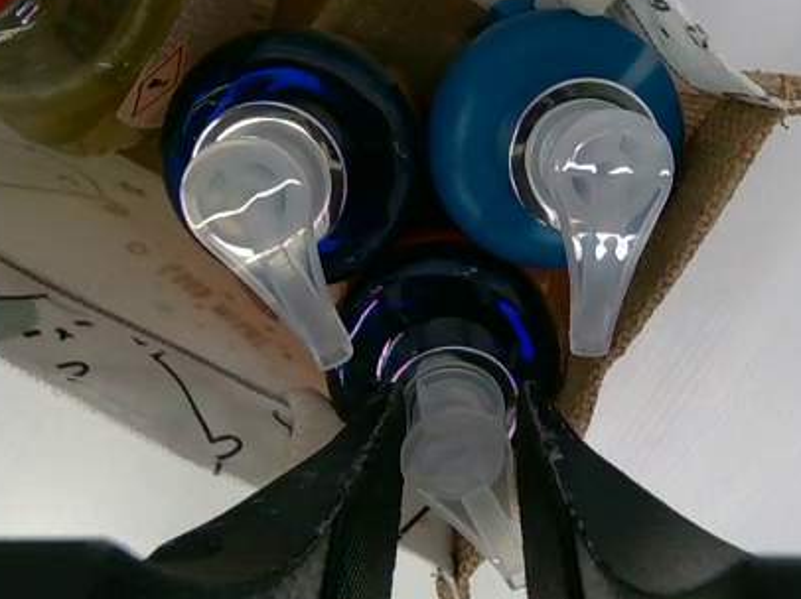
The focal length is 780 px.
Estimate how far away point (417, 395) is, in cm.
13.8
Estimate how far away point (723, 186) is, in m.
0.148
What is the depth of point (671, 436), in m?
0.339
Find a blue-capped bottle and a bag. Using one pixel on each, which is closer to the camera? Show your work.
Blue-capped bottle: pixel (291, 136), depth ≈ 12.2 cm
Bag: pixel (58, 259), depth ≈ 17.3 cm
Comparison: 12.2 < 17.3
Closer: blue-capped bottle
